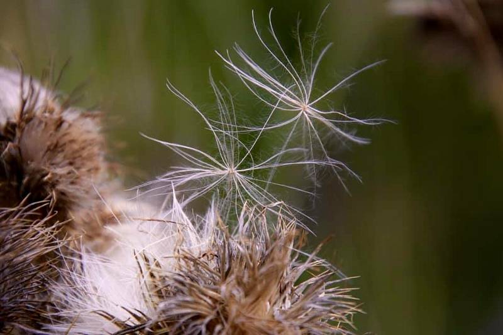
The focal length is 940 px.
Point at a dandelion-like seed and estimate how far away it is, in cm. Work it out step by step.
Location: (228, 165)
Edge pixels: (147, 137), (313, 194)
Size in the image = sqrt((313 - 147)**2 + (194 - 137)**2) = 176 px
Real size ~ 2.5 cm
Distance from the camera = focal length * real size / size in the image = 940 * 2.5 / 176 = 13.4 cm
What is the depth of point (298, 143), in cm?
13.9
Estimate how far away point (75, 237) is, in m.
0.14
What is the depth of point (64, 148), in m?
0.14
